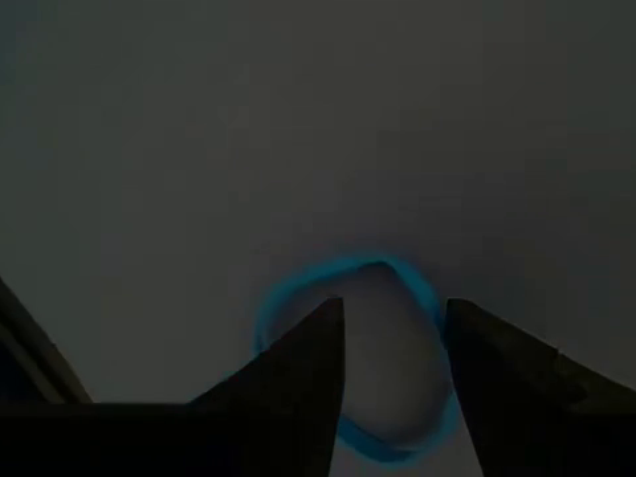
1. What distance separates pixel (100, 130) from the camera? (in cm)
It's roughly 13.2 centimetres from the lens.
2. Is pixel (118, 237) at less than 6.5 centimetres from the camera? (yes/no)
No.
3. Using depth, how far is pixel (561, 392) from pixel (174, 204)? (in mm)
I'd say 109 millimetres.
